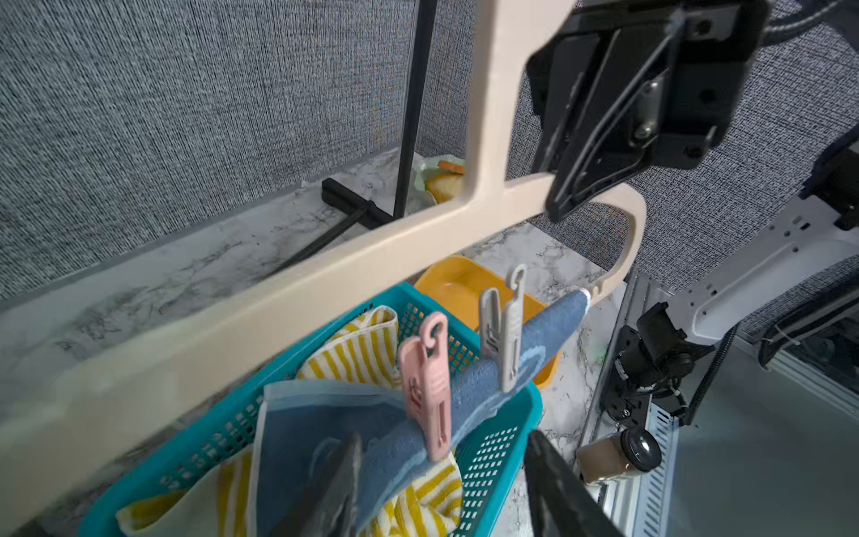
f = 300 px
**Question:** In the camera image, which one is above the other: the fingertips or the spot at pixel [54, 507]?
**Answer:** The fingertips appear above the spot at pixel [54, 507] in the camera image.

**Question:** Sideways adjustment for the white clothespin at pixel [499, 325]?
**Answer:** 3.3 centimeters to the right, roughly.

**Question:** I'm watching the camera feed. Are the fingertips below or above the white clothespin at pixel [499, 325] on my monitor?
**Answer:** The fingertips appear below the white clothespin at pixel [499, 325] in the image.

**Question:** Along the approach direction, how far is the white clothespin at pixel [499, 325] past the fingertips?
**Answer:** Still 7.1 centimeters.

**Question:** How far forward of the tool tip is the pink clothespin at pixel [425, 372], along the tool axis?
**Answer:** Approximately 2.9 centimeters.

